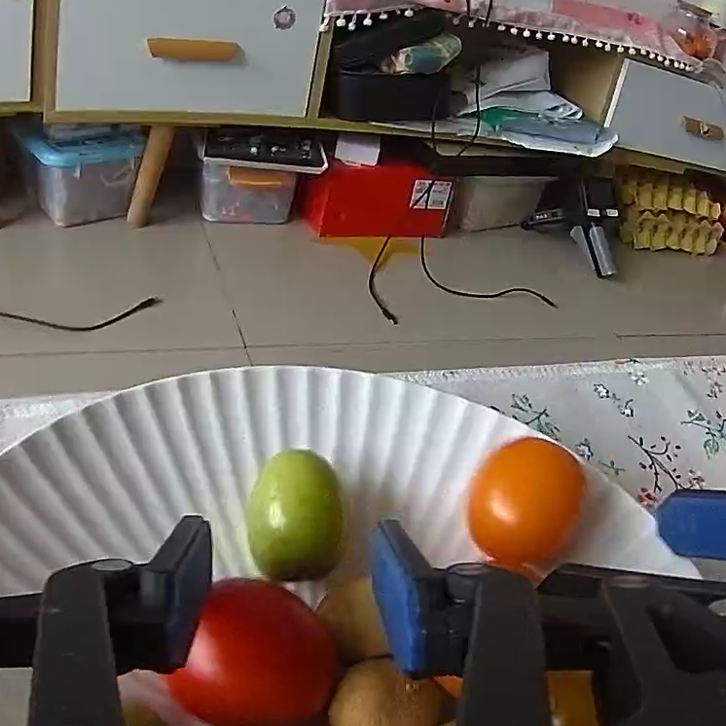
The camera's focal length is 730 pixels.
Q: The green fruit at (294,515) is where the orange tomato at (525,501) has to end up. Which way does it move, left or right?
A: left
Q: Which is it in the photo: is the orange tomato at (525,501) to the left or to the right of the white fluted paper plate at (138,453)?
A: right
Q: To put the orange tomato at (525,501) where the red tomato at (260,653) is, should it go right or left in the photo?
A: left
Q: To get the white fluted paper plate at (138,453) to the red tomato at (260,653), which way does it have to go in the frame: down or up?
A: down
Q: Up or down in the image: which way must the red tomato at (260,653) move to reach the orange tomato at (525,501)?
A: up
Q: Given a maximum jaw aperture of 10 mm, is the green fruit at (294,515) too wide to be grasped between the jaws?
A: Yep.
